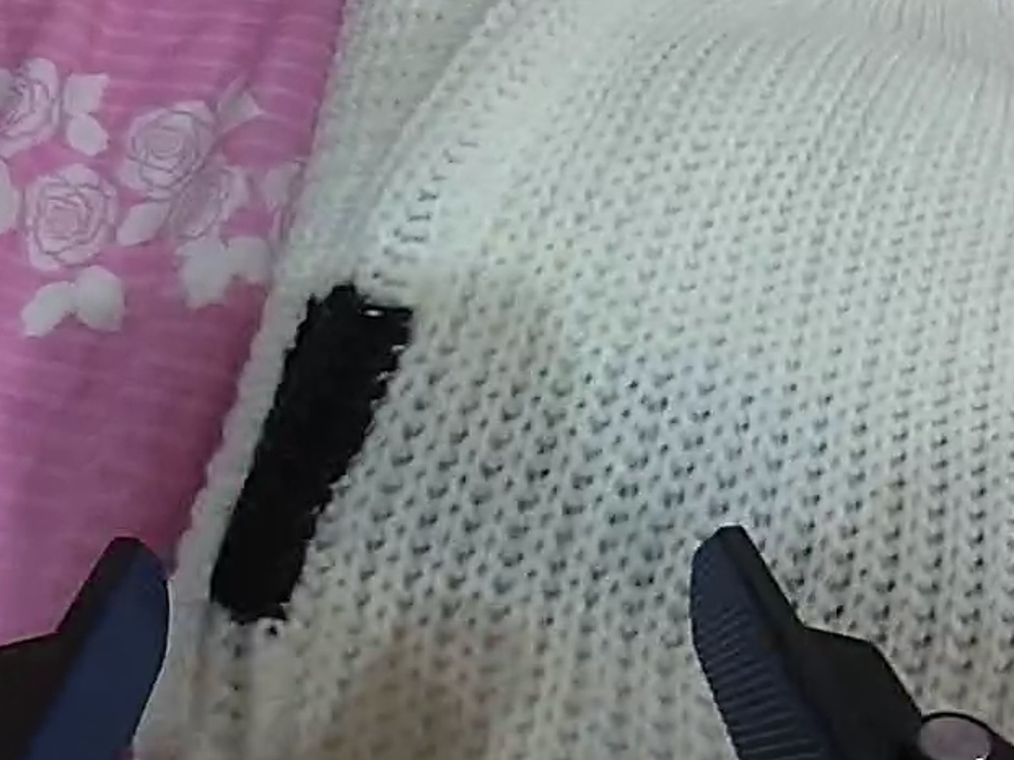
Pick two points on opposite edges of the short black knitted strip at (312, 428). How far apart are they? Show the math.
True size ~ 5.1 cm
Edge pixels: (230, 618), (370, 296)
Size in the image = sqrt((370 - 230)**2 + (618 - 296)**2) = 351 px
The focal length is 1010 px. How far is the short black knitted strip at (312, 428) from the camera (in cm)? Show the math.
Depth = focal length * true size / size in the image = 1010 * 5.1 / 351 = 14.7 cm
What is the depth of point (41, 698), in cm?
8.0
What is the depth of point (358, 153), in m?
0.17
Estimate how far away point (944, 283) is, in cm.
15.7
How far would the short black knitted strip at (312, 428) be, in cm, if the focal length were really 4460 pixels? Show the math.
Depth = focal length * true size / size in the image = 4460 * 5.1 / 351 = 64.8 cm
